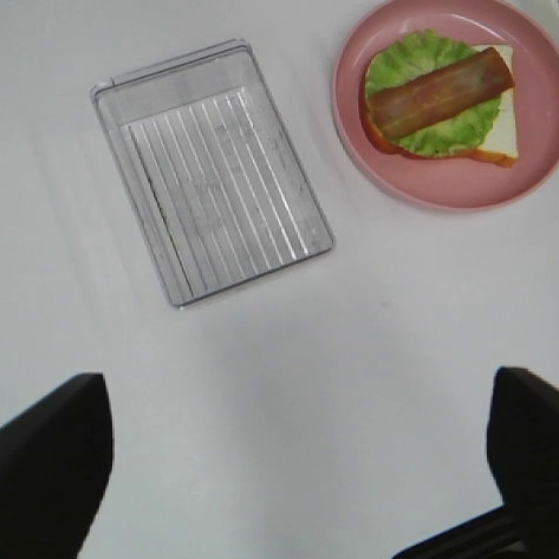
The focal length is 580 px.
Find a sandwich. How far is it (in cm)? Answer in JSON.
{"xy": [436, 95], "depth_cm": 49.6}
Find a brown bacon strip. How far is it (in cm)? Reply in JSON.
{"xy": [404, 109], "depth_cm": 49.1}
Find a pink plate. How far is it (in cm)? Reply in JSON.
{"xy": [455, 183], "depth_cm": 50.5}
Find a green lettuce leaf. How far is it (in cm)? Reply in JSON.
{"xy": [417, 53], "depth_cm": 50.9}
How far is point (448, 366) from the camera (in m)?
0.470
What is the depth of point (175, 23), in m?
0.535
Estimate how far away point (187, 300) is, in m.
0.465
